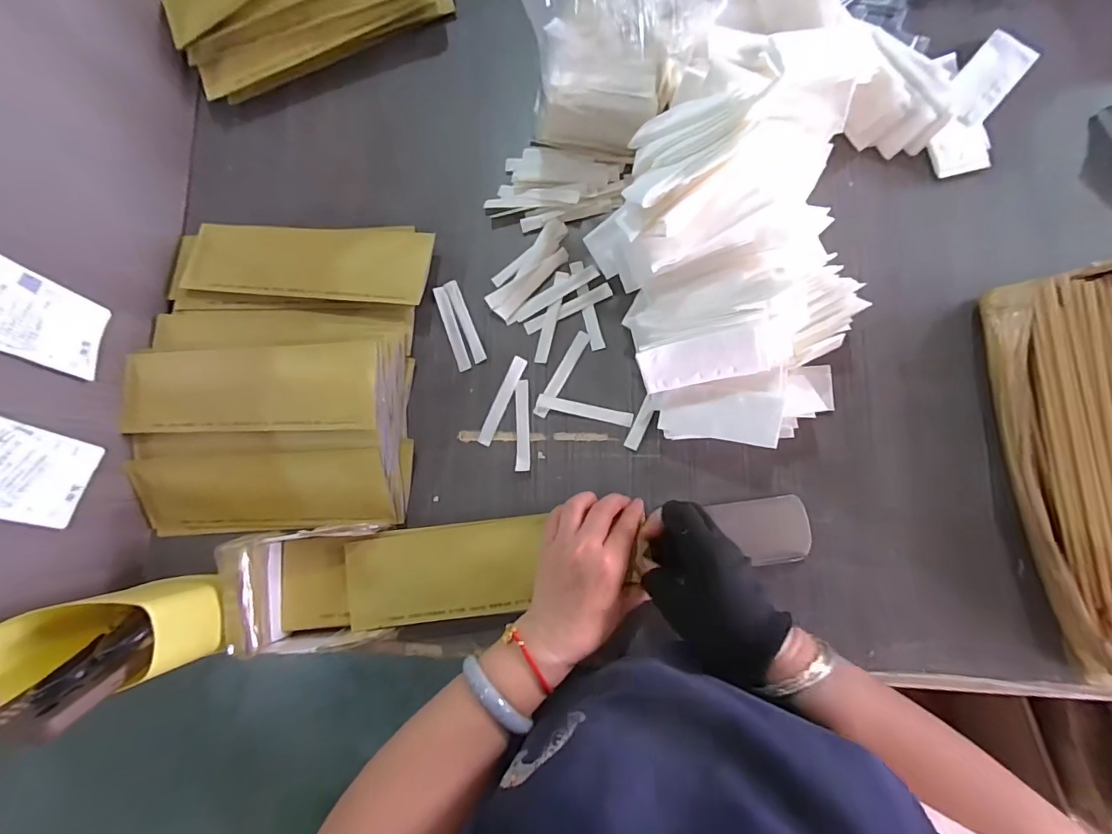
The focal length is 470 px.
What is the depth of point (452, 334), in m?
0.48
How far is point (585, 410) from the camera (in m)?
0.45
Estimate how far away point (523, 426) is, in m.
0.46
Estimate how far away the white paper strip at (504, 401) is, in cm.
46.2
